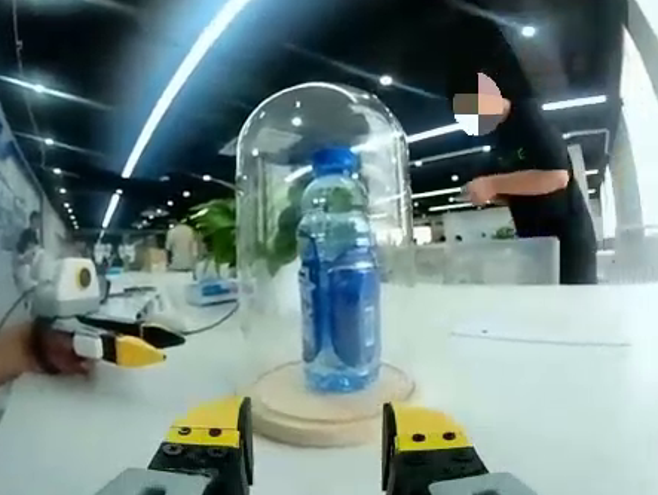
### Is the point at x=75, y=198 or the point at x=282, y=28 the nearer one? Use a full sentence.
Of the point at x=75, y=198 and the point at x=282, y=28, the lower depth value goes to the point at x=282, y=28.

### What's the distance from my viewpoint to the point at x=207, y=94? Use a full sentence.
The point at x=207, y=94 lies at roughly 10.2 feet from the camera.

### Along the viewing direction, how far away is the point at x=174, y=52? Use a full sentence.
Relative to the camera, the point at x=174, y=52 sits at a depth of 7.4 feet.

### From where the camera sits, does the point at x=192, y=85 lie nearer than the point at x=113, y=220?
yes

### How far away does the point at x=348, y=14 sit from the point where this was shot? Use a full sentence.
The point at x=348, y=14 lies at roughly 7.0 feet from the camera.

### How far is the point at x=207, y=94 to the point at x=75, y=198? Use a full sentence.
The segment joining the point at x=207, y=94 and the point at x=75, y=198 has a length of 11.5 feet.

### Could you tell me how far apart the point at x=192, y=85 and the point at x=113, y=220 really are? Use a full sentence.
The direct distance between the point at x=192, y=85 and the point at x=113, y=220 works out to 10.0 feet.

